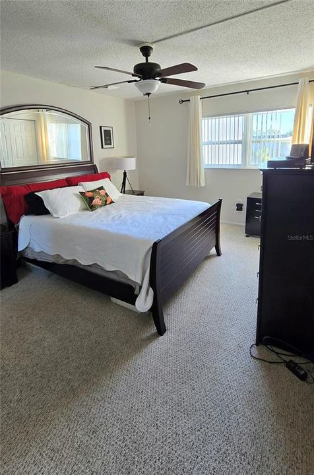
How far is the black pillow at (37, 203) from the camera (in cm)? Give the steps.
Endpoints: (25, 212), (49, 212)
Actual size ≈ 29.6 cm
Size in the image = 49 - 25 = 24 px
Focal length ≈ 270 px
Distance from the camera = focal length * actual size / size in the image = 270 * 29.6 / 24 = 333.0 cm
